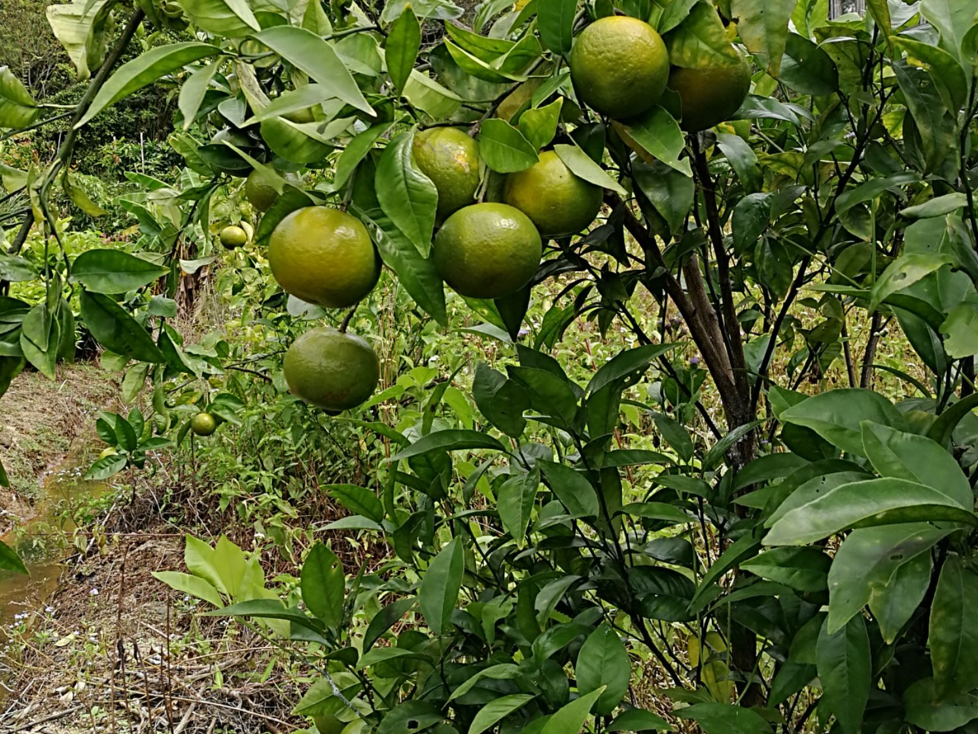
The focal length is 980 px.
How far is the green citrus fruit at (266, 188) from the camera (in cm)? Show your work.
Edges: (278, 175), (253, 207)
Physical size ≈ 2.7 cm
Size in pixels = sqrt((278 - 253)^2 + (207 - 175)^2) = 41 px
Distance from the camera = focal length * physical size / size in pixels = 980 * 2.7 / 41 = 64.5 cm
